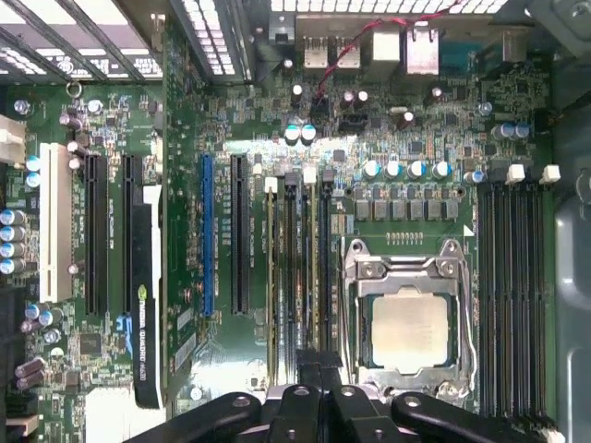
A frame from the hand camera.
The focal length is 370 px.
pixel (x=538, y=341) z-depth: 21.2 cm
farther-by pixel (x=245, y=137) vs pixel (x=138, y=367): 7.2 cm
extra depth of pixel (x=551, y=248) over pixel (x=154, y=228): 7.4 cm
pixel (x=390, y=345) z distance from camera: 20.6 cm
